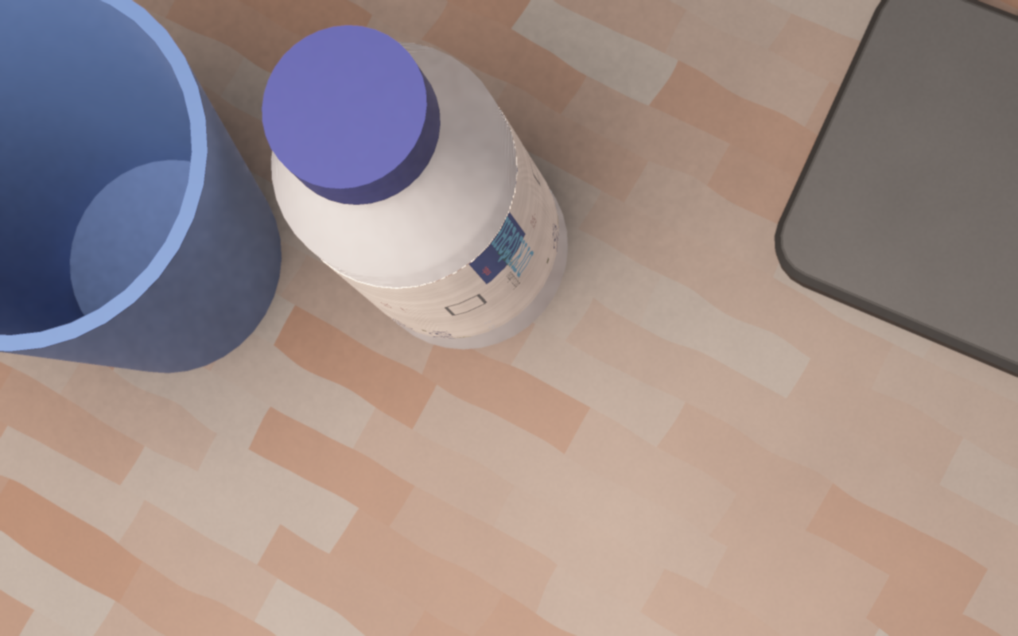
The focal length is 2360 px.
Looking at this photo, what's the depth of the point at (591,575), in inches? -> 20.5
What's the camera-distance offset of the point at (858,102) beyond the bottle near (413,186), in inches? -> 3.5
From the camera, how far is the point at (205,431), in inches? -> 21.3
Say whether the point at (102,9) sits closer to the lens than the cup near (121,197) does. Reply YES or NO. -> YES
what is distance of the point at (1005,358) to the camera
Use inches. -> 19.9
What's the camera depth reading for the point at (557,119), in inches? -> 21.3
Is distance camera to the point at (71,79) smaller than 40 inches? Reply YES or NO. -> YES
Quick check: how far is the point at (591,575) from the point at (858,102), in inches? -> 4.7
